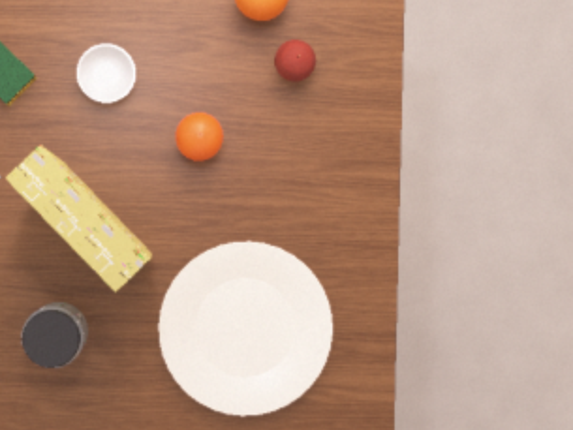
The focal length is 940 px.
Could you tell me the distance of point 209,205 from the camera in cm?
139.4

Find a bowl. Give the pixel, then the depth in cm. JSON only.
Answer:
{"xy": [106, 72], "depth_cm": 137.3}

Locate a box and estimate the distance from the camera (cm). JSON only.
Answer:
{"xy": [79, 216], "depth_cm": 110.1}

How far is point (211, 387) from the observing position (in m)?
1.378

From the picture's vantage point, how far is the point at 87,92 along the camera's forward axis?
4.428 feet

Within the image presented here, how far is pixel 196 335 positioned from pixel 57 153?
1.111 ft

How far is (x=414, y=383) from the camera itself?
2279mm

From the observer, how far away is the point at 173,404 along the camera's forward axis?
4.534ft

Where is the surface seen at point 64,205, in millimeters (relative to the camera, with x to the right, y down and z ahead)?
(-263, -11, 1099)

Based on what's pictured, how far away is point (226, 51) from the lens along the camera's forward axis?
55.19 inches

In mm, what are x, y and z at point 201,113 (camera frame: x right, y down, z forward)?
(-122, -146, 1352)

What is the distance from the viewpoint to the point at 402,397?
2.275 metres

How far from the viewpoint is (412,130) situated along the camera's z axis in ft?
7.511

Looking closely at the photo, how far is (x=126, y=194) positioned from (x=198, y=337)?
0.775ft
